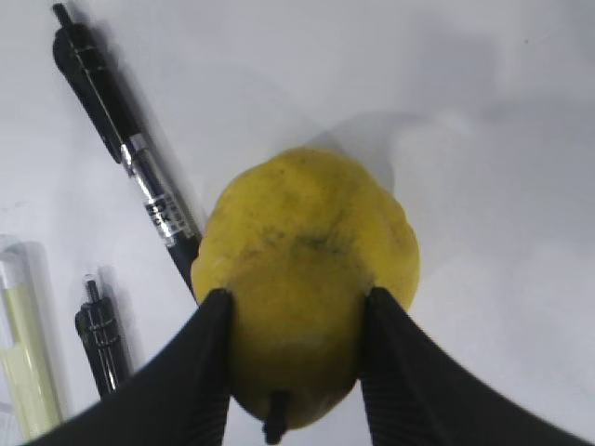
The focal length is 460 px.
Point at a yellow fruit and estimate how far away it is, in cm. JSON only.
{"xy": [304, 232], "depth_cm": 11.4}
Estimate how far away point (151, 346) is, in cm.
19.2
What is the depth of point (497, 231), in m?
0.174
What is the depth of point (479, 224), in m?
0.174
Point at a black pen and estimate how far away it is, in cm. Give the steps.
Location: (79, 59)
Edges: (111, 153), (143, 136)
Size in pixels = sqrt((143 - 111)**2 + (153 - 136)**2) = 36 px
Real size ~ 1.3 cm
Depth = focal length * real size / size in pixels = 460 * 1.3 / 36 = 16.6 cm
